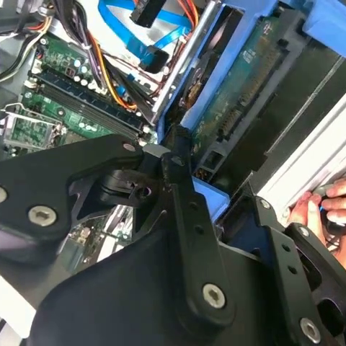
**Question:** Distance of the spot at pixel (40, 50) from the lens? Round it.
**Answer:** About 13 inches from the camera.

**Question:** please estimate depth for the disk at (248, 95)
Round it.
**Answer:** 4 inches from the camera.

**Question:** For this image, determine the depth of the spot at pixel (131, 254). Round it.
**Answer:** Somewhere near 3 inches.

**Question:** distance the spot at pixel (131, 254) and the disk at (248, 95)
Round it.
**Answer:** Looks like 3 inches.

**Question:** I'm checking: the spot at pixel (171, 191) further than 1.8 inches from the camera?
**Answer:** yes

